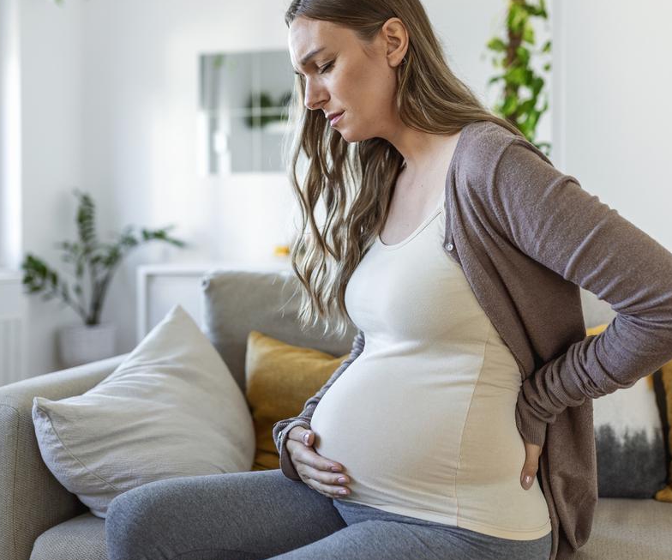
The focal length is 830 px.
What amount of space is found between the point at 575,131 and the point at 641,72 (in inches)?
8.4

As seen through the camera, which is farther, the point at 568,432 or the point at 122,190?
the point at 122,190

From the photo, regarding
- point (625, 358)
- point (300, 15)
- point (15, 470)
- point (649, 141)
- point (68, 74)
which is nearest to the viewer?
point (625, 358)

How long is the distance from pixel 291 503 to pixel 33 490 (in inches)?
21.1

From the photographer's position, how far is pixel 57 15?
4461 millimetres

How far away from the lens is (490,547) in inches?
41.6

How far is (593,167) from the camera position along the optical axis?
82.4 inches

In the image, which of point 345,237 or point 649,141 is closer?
point 345,237

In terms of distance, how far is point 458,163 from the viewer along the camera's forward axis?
1.11 meters

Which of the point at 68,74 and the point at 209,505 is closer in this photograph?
the point at 209,505

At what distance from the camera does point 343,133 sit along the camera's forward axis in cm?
127

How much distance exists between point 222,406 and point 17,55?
311 cm

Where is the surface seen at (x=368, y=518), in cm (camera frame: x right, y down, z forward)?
(4, 33, 114)

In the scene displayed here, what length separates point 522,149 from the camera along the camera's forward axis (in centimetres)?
106

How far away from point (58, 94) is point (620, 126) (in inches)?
133

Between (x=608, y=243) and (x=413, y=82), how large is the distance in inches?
16.5

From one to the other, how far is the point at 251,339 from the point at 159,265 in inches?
103

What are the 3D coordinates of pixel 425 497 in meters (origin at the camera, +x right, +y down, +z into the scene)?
(0.12, 0.29, 1.09)

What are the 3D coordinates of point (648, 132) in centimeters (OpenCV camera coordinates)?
(78, -37, 203)

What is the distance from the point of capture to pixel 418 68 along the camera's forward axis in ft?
4.00

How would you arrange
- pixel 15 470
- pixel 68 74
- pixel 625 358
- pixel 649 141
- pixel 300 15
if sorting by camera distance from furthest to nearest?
pixel 68 74
pixel 649 141
pixel 15 470
pixel 300 15
pixel 625 358

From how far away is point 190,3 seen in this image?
4557 mm

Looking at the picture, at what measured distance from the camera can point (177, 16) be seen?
4.58 meters
